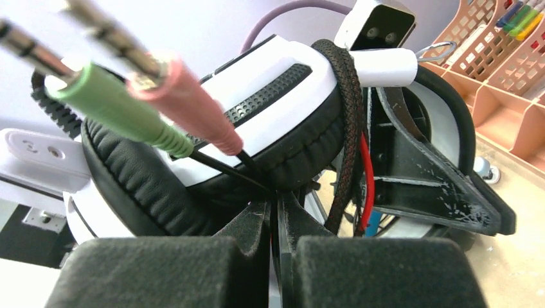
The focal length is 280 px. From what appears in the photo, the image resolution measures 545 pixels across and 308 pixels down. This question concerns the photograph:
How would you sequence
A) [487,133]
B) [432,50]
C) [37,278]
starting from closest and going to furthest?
[487,133]
[432,50]
[37,278]

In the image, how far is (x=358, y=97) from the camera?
12.1cm

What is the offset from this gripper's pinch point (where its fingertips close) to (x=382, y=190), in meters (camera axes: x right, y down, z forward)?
(0.077, 0.008, 0.052)

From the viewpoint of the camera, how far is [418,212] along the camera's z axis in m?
0.180

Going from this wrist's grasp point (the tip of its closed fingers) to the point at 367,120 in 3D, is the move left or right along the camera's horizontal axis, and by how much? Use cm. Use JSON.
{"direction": "right", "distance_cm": 6.7}

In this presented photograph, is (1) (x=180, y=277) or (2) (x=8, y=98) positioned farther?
(2) (x=8, y=98)

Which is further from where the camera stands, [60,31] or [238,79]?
[60,31]

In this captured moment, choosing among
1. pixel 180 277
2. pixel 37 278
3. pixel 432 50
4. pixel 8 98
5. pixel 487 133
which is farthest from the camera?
pixel 37 278

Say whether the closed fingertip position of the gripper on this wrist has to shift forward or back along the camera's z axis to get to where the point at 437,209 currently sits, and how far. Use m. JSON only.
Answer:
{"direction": "forward", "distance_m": 0.021}

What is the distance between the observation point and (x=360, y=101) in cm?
12.2

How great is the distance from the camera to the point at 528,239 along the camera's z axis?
379 mm

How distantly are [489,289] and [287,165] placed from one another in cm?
44.3

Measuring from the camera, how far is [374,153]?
0.204 metres

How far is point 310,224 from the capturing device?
88 mm

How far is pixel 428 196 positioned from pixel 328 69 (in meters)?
0.111

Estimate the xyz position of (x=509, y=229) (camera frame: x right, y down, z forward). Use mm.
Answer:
(124, 38, 147)

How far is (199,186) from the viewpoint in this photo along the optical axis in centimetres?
11.3

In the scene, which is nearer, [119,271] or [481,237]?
[119,271]

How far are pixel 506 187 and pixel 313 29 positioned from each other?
488 millimetres

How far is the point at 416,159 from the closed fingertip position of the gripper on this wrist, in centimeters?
10.0

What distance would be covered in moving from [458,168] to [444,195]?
1.8 cm

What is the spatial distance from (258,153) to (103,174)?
0.206ft

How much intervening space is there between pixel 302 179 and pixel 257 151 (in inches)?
0.99

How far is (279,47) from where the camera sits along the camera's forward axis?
12.1 cm

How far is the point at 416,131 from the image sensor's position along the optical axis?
186mm

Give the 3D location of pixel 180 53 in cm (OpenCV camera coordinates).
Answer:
(-21.5, -23.4, 61.8)

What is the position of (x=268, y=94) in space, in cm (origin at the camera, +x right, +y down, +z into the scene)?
(-0.4, -2.6, 11.3)
